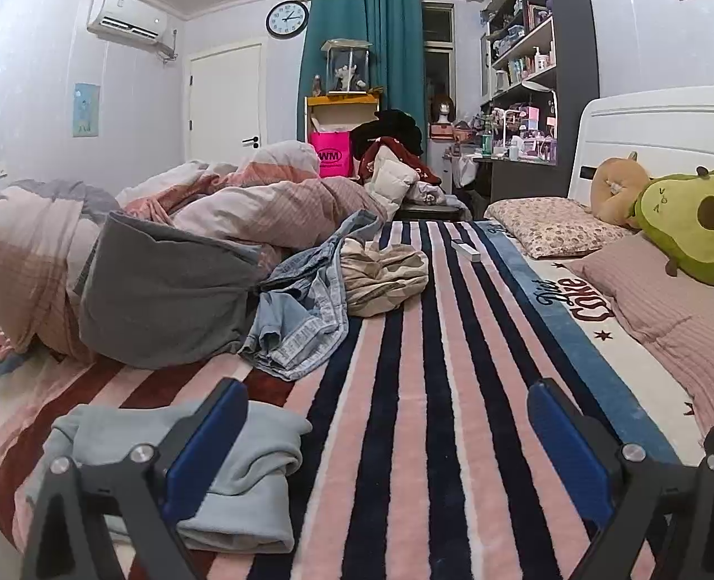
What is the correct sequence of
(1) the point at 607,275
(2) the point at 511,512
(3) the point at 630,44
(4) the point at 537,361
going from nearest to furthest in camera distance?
1. (2) the point at 511,512
2. (4) the point at 537,361
3. (1) the point at 607,275
4. (3) the point at 630,44

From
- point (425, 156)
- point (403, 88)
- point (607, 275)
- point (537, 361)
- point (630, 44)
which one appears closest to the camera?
point (537, 361)

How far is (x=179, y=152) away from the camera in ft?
9.712

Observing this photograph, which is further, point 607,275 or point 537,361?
point 607,275

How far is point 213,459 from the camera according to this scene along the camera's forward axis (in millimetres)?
85

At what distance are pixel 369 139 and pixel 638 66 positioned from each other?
166.5 cm

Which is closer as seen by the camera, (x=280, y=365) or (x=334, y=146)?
(x=280, y=365)

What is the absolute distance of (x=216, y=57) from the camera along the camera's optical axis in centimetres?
261.5

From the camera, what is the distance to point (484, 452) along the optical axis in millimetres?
308

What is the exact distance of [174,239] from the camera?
423mm

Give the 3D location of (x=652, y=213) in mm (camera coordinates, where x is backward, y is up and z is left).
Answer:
(-585, 185, -710)

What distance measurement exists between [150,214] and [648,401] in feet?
2.628

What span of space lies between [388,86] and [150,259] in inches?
109.98

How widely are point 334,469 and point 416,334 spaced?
30.2 centimetres

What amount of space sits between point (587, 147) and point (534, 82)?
1.972ft

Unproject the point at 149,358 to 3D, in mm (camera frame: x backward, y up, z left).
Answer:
(-442, -103, 316)

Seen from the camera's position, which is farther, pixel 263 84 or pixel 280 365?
pixel 263 84

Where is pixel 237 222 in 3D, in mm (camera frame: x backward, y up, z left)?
(-702, 145, 260)

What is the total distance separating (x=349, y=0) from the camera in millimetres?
2260

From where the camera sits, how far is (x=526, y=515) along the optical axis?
0.741 ft

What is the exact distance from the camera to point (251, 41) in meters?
2.532

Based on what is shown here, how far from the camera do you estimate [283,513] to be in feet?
0.733

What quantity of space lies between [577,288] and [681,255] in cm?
28.0
